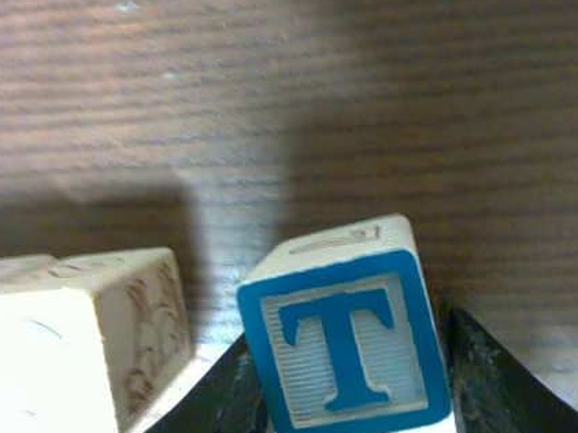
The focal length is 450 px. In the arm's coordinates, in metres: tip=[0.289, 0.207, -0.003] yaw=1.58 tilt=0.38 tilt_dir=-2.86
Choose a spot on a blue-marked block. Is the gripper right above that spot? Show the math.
Blue-marked block: at (334, 310)
Going straight down, the gripper lands at: (349, 357)
Offset right in the picture ≈ 0.000 m
Offset up in the picture ≈ 0.017 m
Picture right, in the arm's axes = (cos(yaw), sin(yaw)) = (cos(1.58), sin(1.58)) = (-0.009, 1.000)
Picture up, in the arm's axes = (-sin(yaw), cos(yaw)) = (-1.000, -0.009)
Move = offset right × picture right + offset up × picture up = 0.000 × (-0.009, 1.000) + 0.017 × (-1.000, -0.009) = (-0.017, 0.000) m
New position = tip + move = (0.289, 0.207) + (-0.017, 0.000) = (0.272, 0.207) m
Length of the move = √((-0.017)² + 0.000²) = 0.017 m
Lined up (within 0.02 m)? 0.017 < 0.02, so yes
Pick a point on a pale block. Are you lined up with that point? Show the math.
Pale block: at (67, 344)
Going straight down, the gripper lands at: (349, 357)
Offset right in the picture ≈ -0.046 m
Offset up in the picture ≈ 0.009 m
Picture right, in the arm's axes = (cos(yaw), sin(yaw)) = (cos(1.58), sin(1.58)) = (-0.009, 1.000)
Picture up, in the arm's axes = (-sin(yaw), cos(yaw)) = (-1.000, -0.009)
Move = offset right × picture right + offset up × picture up = -0.046 × (-0.009, 1.000) + 0.009 × (-1.000, -0.009) = (-0.009, -0.046) m
New position = tip + move = (0.289, 0.207) + (-0.009, -0.046) = (0.280, 0.161) m
Length of the move = √((-0.009)² + (-0.046)²) = 0.047 m
Lined up (within 0.02 m)? 0.047 ≥ 0.02, so no
